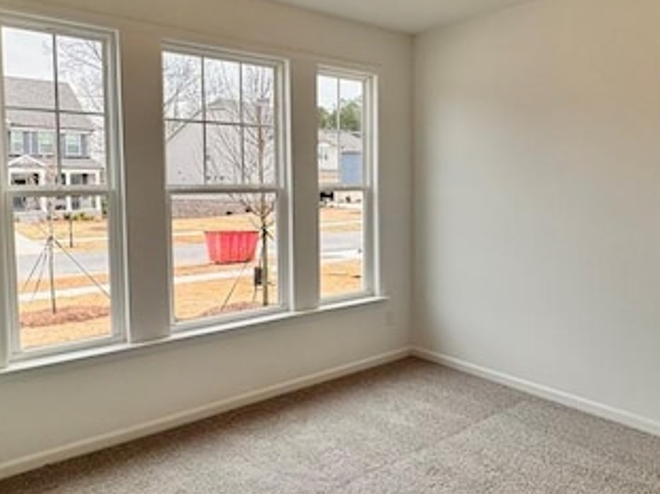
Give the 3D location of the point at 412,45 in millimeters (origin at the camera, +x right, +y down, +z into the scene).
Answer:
(658, -1570, 4380)

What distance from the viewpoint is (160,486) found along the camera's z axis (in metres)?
2.84

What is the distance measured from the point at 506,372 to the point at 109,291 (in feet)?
8.42

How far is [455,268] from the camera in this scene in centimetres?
425

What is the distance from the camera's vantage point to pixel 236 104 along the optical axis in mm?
3669

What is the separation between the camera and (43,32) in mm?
3006

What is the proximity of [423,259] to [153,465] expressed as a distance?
2384 mm

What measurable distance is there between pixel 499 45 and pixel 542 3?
1.27ft

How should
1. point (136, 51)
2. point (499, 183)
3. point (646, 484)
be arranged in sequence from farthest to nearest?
point (499, 183) > point (136, 51) > point (646, 484)

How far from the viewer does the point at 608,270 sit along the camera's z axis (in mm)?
3280

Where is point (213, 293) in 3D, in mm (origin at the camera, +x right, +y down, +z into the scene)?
(-700, 277, 3709)

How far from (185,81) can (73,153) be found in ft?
2.48

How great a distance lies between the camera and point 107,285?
331cm

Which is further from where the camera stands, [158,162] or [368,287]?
[368,287]

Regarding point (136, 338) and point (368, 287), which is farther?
point (368, 287)

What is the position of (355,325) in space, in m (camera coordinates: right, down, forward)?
(0.21, 0.56, 4.29)

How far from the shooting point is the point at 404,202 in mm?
4505

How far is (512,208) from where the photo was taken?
378cm

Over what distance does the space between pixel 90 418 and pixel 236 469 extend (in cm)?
85

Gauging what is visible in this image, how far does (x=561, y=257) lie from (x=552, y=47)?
4.29 feet

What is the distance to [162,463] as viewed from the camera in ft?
10.0

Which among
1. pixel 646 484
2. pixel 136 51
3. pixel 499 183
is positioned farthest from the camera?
pixel 499 183
